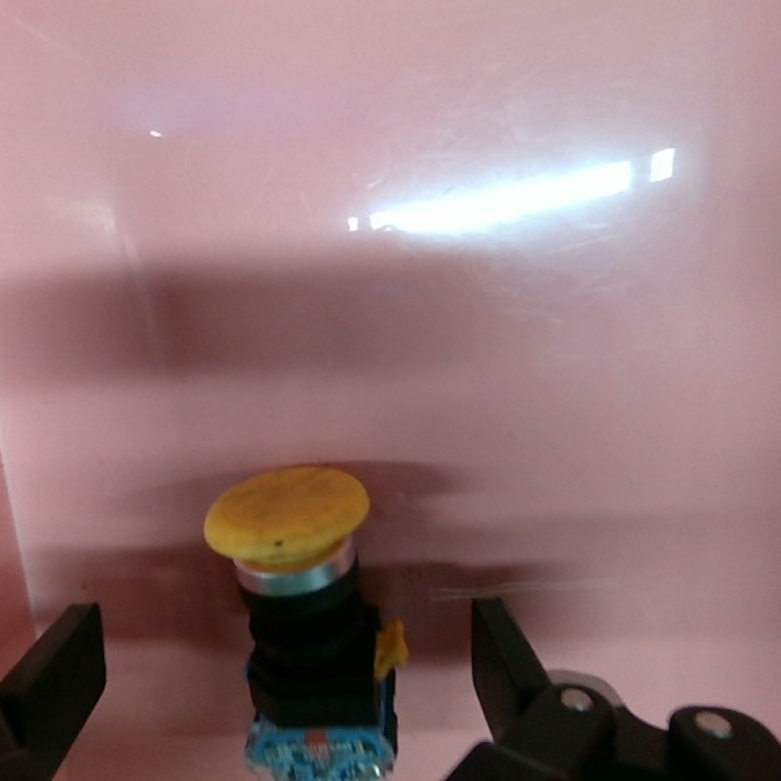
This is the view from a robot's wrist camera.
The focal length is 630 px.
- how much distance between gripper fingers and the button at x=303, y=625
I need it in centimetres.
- 1.6 centimetres.
